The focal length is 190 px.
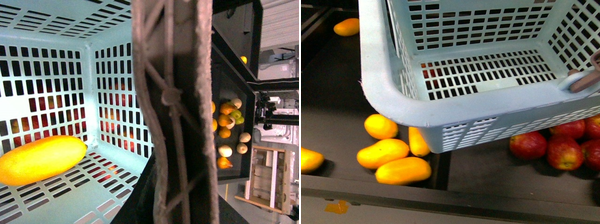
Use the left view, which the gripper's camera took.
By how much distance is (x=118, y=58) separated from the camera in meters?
0.288

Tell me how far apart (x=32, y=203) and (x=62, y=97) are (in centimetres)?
16.0

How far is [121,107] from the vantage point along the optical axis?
31.1cm

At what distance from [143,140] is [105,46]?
165mm

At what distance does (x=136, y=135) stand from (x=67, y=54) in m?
0.174

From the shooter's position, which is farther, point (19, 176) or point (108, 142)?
point (108, 142)

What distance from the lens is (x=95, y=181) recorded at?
279 mm

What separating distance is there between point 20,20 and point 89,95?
157 millimetres

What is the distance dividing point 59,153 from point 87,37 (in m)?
0.187

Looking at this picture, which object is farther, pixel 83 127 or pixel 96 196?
pixel 83 127

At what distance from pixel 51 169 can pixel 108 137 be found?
0.113m

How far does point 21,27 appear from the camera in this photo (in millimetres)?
232

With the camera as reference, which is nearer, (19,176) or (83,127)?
(19,176)

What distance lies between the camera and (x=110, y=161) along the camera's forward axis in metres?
0.333

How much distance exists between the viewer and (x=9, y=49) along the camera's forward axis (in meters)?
0.248

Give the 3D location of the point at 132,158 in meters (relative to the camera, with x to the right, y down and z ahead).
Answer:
(-0.029, 0.076, 0.319)

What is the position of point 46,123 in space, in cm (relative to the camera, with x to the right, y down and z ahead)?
(-16.5, 1.4, 29.8)

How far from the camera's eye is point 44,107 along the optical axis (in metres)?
0.293

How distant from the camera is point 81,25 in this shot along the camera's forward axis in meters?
0.243

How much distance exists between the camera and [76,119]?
0.334 meters

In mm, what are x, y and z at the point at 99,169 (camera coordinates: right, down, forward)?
(-83, 92, 310)
